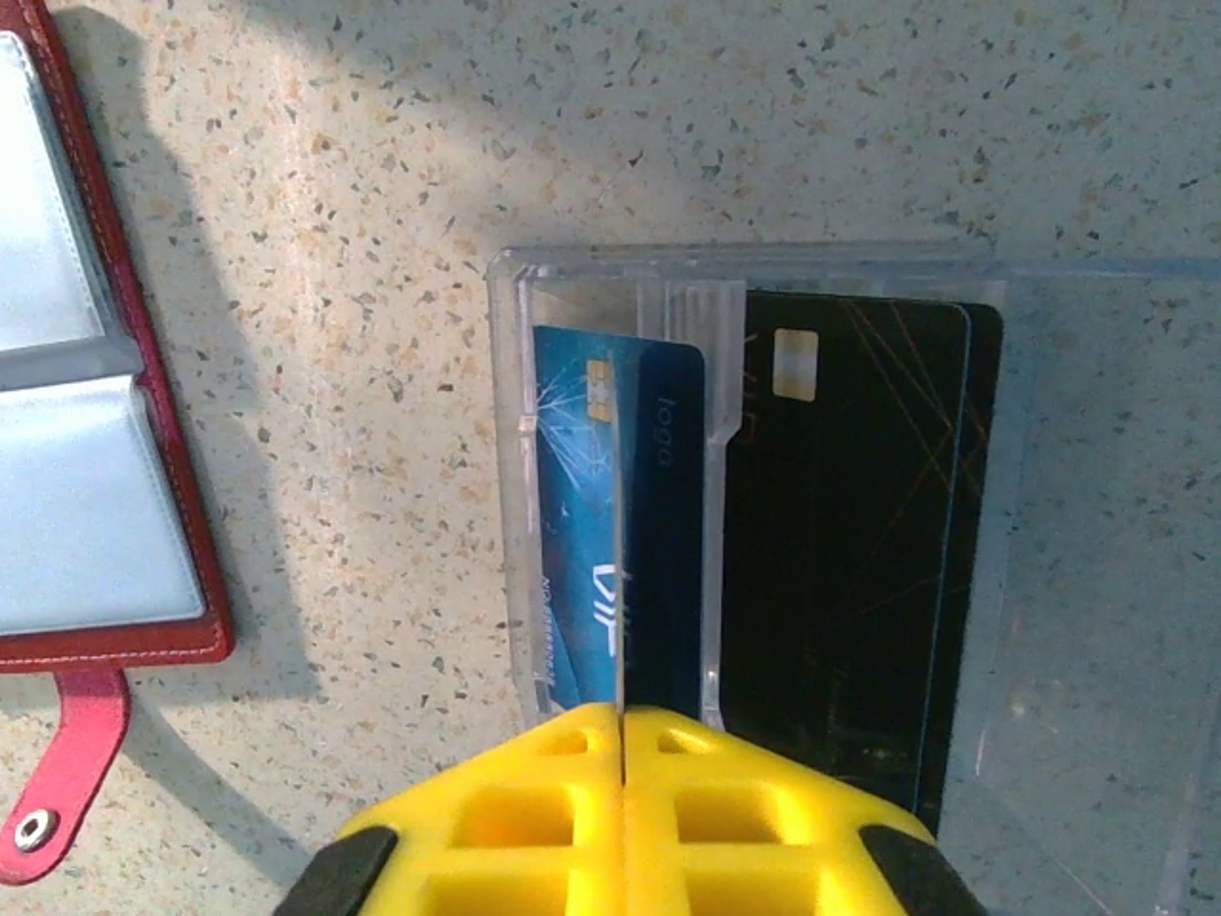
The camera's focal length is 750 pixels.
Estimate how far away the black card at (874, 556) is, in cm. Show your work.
Actual size ≈ 4.0 cm
Edge pixels: (724, 536), (972, 569)
Size in the image = sqrt((972 - 724)^2 + (569 - 536)^2) = 250 px
Depth = focal length * actual size / size in the image = 750 * 4.0 / 250 = 12.0 cm
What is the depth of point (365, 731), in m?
0.199
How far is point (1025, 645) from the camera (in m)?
0.167
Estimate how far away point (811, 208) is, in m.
0.148
